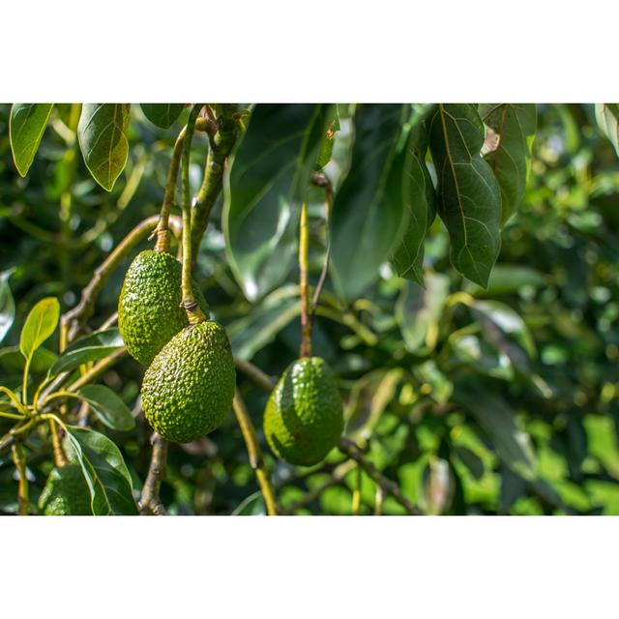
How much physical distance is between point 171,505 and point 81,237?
0.65 m

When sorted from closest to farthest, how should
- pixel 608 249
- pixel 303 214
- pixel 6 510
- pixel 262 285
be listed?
pixel 262 285 → pixel 303 214 → pixel 6 510 → pixel 608 249

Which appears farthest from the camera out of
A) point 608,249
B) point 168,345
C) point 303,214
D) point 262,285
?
point 608,249

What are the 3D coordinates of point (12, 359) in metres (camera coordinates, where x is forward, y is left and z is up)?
(1.06, 0.39, -0.06)

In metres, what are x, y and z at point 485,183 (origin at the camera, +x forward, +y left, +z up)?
(0.69, -0.15, 0.11)

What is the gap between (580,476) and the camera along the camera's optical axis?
6.71 ft

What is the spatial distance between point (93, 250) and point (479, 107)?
111cm

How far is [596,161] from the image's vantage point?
94.0 inches

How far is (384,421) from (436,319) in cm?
38

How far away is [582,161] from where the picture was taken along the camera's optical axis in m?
2.26

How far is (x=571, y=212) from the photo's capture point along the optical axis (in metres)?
2.15

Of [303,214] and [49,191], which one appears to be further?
[49,191]

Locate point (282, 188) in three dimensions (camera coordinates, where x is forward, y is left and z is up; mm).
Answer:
(493, 16, 74)

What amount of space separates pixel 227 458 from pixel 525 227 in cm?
97

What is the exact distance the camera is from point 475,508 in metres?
1.98

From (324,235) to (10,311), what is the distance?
3.06 feet

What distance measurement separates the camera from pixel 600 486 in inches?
89.0

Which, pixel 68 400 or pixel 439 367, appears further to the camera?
pixel 439 367

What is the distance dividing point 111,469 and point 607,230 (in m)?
1.81

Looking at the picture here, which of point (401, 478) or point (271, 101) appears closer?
point (271, 101)

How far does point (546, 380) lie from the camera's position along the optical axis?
194cm

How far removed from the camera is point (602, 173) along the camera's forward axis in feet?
7.38

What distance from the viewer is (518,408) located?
2094mm
